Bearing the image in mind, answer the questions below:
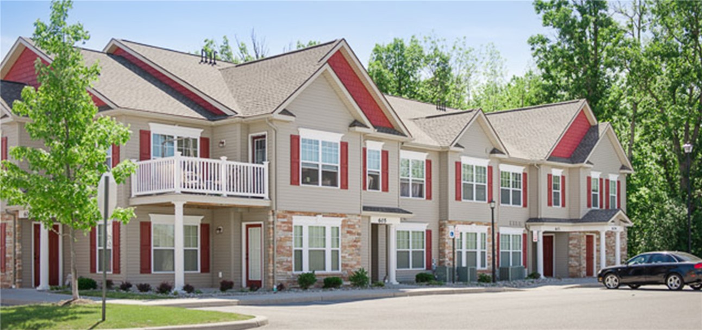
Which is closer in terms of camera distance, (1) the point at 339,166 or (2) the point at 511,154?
(1) the point at 339,166

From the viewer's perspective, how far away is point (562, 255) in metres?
46.5

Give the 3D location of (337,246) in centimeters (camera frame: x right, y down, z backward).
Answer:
(-49, 299, -3262)

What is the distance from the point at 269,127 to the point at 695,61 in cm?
3408

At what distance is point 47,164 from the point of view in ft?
68.3

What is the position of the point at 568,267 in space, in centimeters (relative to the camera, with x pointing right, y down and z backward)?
(1123, 530, -4588)

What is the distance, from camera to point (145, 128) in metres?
29.3

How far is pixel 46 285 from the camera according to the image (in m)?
29.8

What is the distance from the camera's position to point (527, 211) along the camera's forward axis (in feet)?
147

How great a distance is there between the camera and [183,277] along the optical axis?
2816 centimetres

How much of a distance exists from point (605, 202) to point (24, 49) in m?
31.6

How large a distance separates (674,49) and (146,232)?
3719cm

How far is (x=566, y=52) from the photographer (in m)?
57.7

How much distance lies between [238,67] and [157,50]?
324 cm

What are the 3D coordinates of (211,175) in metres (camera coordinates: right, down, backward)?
(-4.44, 0.33, -28.33)

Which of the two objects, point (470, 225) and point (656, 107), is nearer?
point (470, 225)

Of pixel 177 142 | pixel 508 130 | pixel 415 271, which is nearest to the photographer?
pixel 177 142

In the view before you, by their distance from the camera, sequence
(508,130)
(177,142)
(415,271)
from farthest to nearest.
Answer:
1. (508,130)
2. (415,271)
3. (177,142)

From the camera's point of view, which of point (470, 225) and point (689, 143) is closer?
point (470, 225)

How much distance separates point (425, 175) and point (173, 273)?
44.4ft

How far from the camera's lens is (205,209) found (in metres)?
31.4

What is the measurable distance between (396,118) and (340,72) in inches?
124

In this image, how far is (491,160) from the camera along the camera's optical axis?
41844 millimetres
